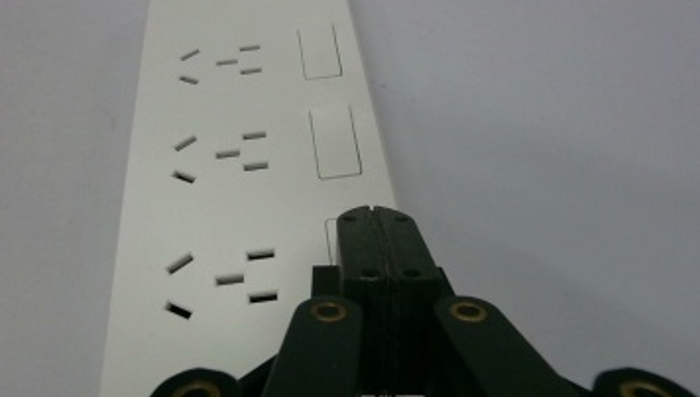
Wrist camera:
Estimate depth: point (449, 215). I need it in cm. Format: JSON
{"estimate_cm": 15.6}
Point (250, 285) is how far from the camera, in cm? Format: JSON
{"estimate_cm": 11.6}
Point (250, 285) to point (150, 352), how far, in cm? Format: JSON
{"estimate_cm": 3.5}
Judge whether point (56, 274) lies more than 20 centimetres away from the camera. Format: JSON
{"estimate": false}
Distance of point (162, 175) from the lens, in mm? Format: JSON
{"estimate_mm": 135}
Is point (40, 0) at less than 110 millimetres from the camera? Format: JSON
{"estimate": false}
